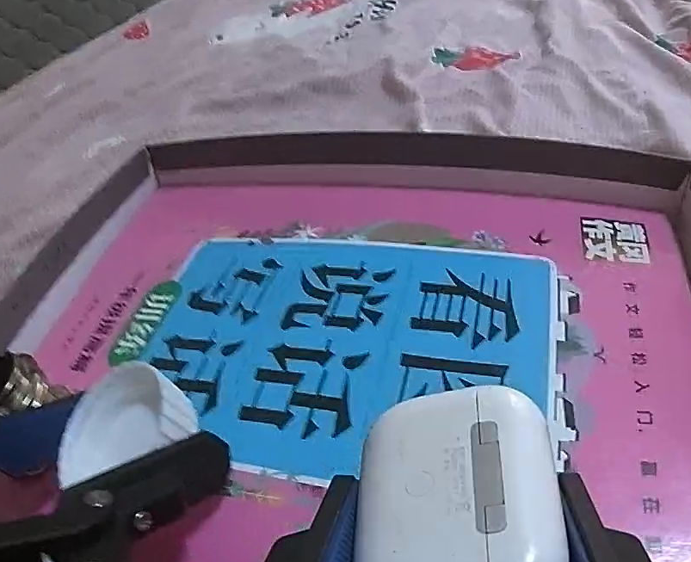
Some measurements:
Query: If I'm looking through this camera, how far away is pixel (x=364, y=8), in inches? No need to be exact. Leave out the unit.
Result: 22
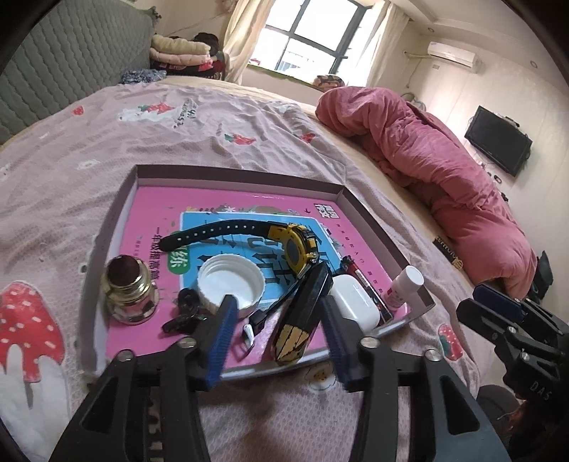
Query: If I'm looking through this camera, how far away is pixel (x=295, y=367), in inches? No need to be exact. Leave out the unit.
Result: 5
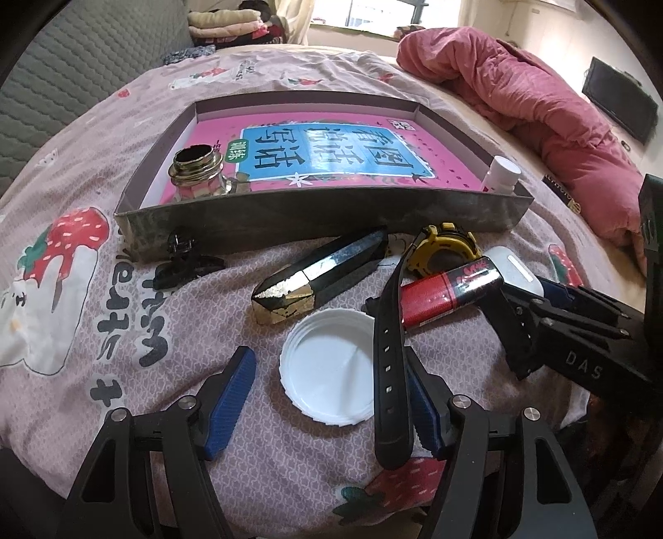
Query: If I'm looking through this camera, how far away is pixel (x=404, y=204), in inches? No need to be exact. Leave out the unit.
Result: 5
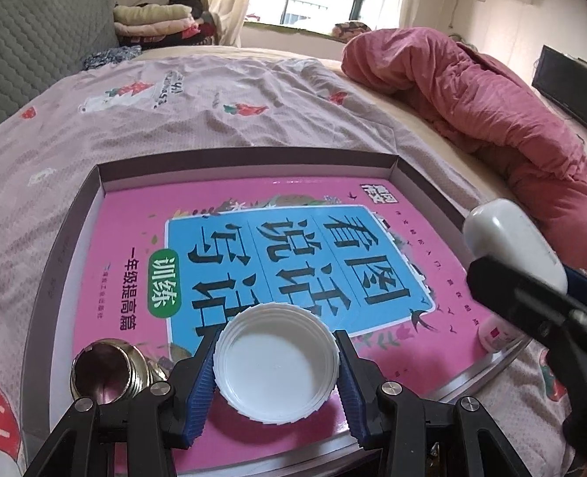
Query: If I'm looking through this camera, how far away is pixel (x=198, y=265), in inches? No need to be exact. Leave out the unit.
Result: 6
